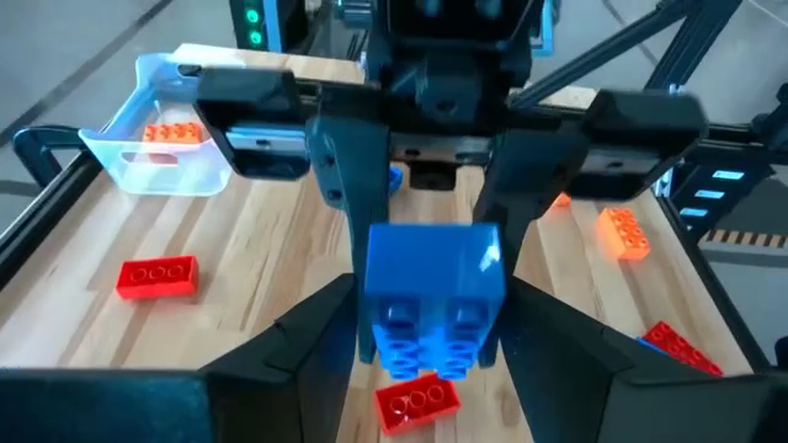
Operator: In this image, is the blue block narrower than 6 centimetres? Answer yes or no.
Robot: Yes
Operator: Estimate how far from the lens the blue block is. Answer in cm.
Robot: About 8.6 centimetres.
